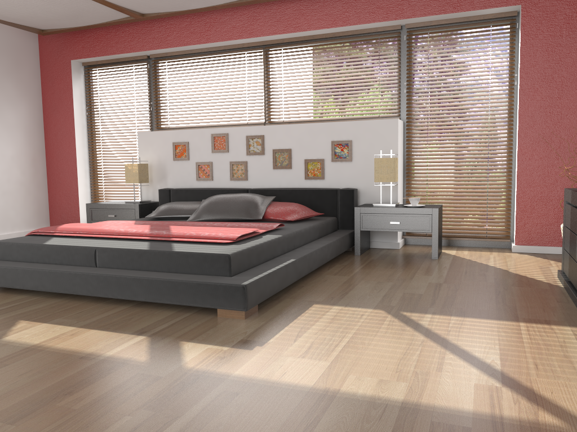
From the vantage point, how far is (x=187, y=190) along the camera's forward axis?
522 cm

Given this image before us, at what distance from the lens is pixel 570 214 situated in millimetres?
3052

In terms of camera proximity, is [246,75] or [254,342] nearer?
[254,342]

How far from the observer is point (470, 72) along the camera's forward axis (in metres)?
4.54

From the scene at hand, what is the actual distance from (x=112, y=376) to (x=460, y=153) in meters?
3.77

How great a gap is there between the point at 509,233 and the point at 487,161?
0.69m

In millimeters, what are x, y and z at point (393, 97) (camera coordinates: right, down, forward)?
(1008, -1149, 4818)

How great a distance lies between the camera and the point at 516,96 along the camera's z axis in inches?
175

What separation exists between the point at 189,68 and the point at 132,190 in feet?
5.33

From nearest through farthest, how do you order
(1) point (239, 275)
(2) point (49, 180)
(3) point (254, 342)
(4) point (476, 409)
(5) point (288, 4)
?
(4) point (476, 409)
(3) point (254, 342)
(1) point (239, 275)
(5) point (288, 4)
(2) point (49, 180)

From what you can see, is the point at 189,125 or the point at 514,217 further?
the point at 189,125

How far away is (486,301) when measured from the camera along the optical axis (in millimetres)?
2815

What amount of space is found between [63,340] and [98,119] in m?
4.44

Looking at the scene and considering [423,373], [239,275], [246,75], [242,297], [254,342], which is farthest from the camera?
[246,75]

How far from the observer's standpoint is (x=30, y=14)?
491 centimetres

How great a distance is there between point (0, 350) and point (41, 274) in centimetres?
90

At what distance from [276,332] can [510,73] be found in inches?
134

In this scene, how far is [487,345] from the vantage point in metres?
2.13

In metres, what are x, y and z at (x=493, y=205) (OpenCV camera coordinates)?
(1.89, -0.10, 4.59)

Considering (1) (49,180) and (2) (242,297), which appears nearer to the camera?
(2) (242,297)

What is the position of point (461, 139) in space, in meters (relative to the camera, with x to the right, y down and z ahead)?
(1.60, -0.71, 4.62)

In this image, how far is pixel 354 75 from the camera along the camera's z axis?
16.2 ft

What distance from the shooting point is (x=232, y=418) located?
155cm
